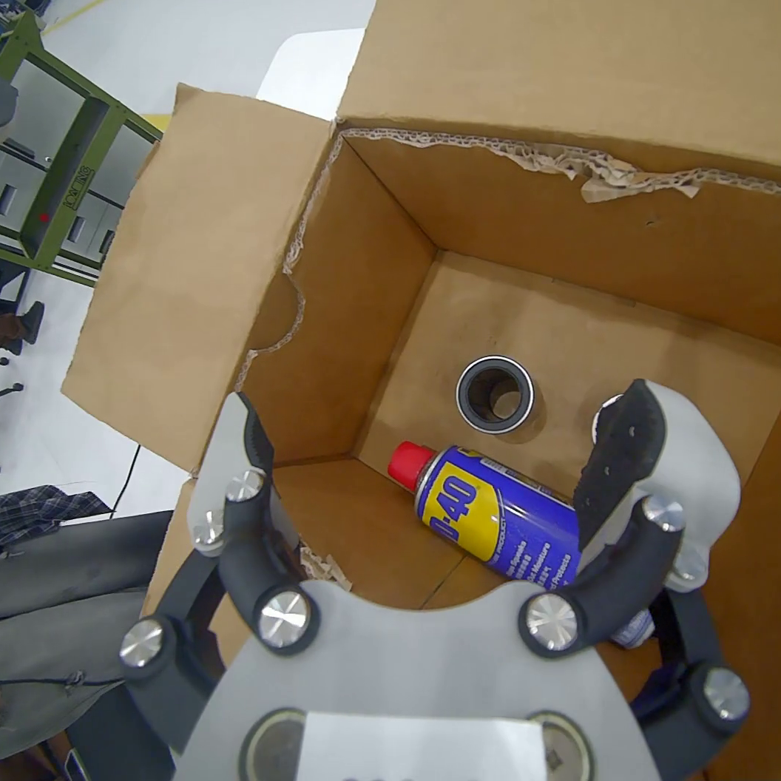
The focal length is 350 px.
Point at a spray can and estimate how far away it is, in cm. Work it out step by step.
Position in the image: (478, 503)
Edges: (465, 549), (509, 467)
Span in pixels = sqrt((509 - 465)^2 + (549 - 467)^2) = 93 px
True span: about 6.3 cm
Depth = focal length * true span / span in pixels = 350 * 6.3 / 93 = 23.7 cm
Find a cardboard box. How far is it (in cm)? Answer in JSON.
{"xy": [323, 269], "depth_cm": 22.7}
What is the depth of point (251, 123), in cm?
20.5
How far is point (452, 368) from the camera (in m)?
0.316
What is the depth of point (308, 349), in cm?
24.3
